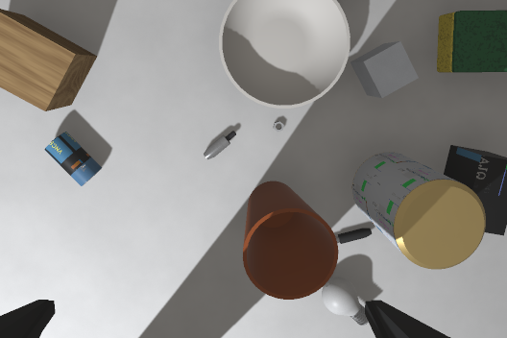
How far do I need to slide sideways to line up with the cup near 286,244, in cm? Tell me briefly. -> Roughly 5.4 cm to the right.
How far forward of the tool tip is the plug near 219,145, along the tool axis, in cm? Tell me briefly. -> Approximately 26.8 cm.
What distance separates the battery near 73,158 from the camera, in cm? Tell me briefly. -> Looks like 37.7 cm.
